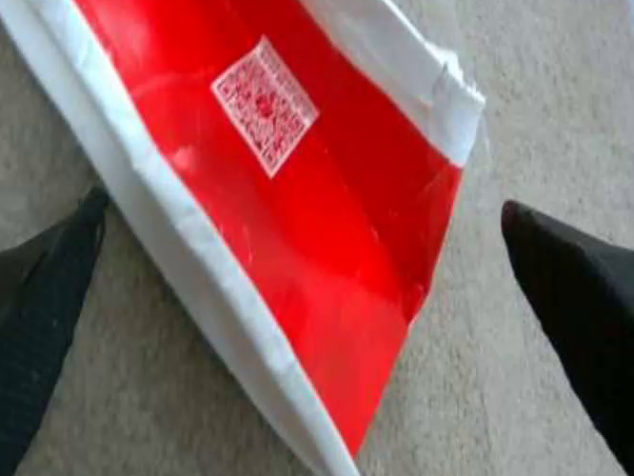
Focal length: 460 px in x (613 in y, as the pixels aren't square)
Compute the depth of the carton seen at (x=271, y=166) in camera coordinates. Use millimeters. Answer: Roughly 144 mm
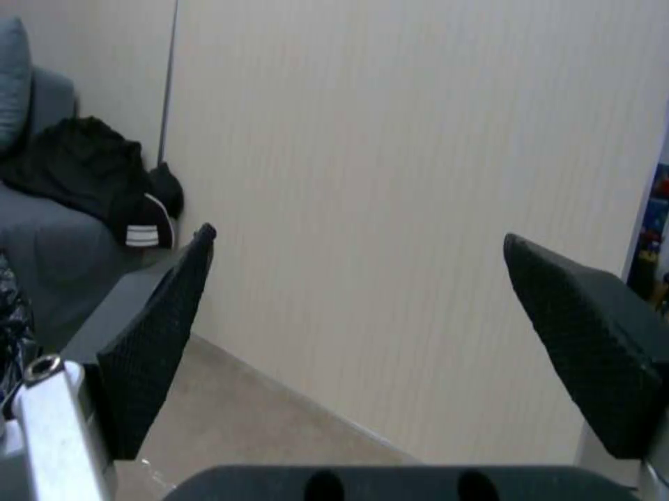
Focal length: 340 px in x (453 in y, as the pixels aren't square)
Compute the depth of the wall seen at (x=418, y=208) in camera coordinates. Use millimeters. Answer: Roughly 841 mm
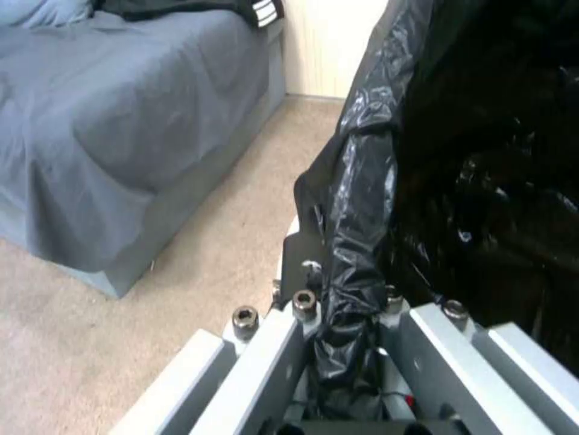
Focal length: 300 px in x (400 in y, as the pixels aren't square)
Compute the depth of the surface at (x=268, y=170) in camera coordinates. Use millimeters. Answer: Roughly 801 mm
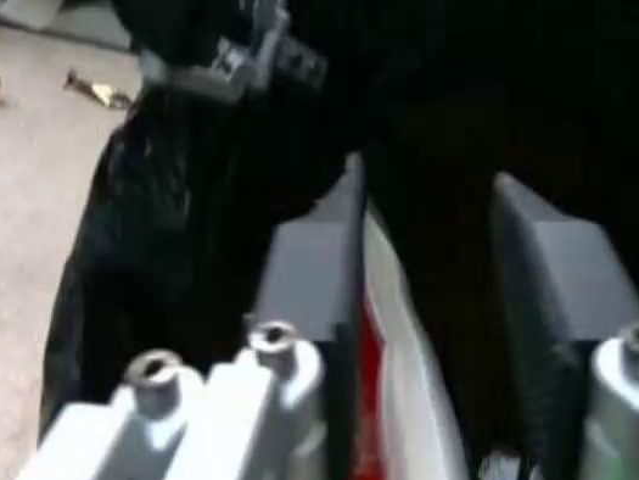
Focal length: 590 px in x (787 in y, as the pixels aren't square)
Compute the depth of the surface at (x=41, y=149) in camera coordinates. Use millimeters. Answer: Roughly 1234 mm
